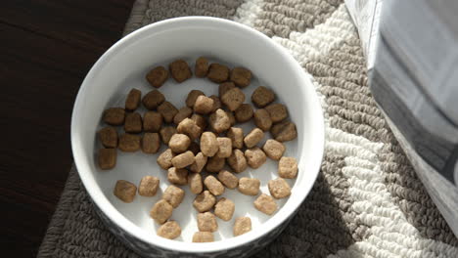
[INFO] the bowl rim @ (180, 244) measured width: 6 inches
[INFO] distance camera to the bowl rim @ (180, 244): 22 inches
